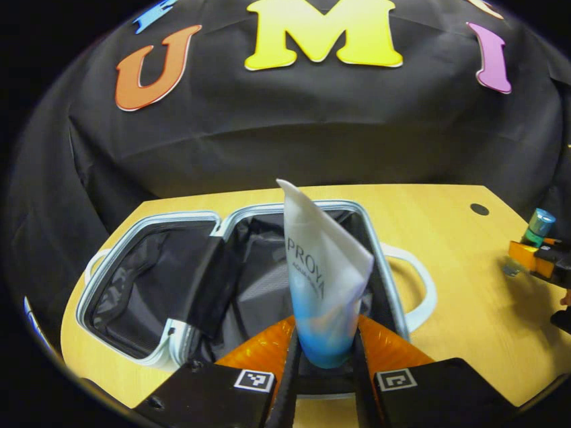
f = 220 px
Where along the depth axis is the white-to-blue squeeze tube at (323,283), counting from the camera (inches)? Leave out the unit.
3.0
depth of the light wooden table at (473,304)
Report lengths in inches. Leave out the unit.
7.1
How much distance separates the camera from pixel (337,231) (inches)? Leave out the unit.
2.9
i need the depth for pixel (346,65)
Report lengths in inches. Leave out the unit.
13.0
What depth does the camera see pixel (146,229) at (inches)? Leave out the unit.
14.1
Tell me which of pixel (401,125) and pixel (332,175) is more distant from the lens.
pixel (332,175)
What's the extra depth of pixel (268,222) beyond pixel (268,359) (inches)? Leave out the unit.
10.8
